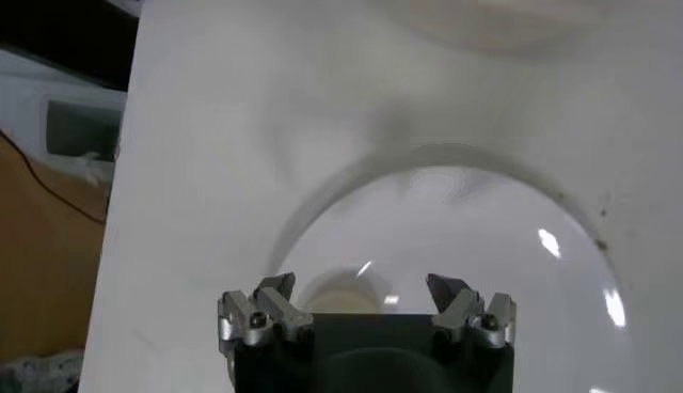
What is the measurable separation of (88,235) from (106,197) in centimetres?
12.6

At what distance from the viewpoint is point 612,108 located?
1.056 feet

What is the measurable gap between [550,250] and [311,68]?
0.265m

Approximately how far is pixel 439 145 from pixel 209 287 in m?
0.242

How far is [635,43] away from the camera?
32.4cm

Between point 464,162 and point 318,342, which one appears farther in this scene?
point 464,162

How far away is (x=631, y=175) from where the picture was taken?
1.053 ft

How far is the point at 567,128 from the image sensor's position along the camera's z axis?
1.051ft

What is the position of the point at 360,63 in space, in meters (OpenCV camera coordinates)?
(0.013, -0.122, 0.318)

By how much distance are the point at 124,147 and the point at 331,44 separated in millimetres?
209

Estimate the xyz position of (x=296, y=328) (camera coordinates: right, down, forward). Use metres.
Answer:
(-0.020, 0.054, 0.144)

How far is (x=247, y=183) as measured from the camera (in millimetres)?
313

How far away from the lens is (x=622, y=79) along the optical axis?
1.059ft

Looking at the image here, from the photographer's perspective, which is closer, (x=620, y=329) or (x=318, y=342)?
(x=318, y=342)

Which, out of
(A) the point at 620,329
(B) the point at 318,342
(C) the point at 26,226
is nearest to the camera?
(B) the point at 318,342

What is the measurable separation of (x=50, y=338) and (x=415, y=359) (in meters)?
1.299

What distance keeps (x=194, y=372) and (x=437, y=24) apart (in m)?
0.382

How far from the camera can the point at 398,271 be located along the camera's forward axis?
0.306 meters

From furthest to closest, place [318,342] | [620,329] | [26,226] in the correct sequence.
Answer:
[26,226] > [620,329] > [318,342]

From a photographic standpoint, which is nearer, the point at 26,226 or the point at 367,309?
the point at 367,309

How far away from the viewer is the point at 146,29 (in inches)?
12.51

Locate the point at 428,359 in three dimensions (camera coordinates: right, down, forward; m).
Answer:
(0.031, 0.061, 0.131)

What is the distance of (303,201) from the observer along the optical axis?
313 mm
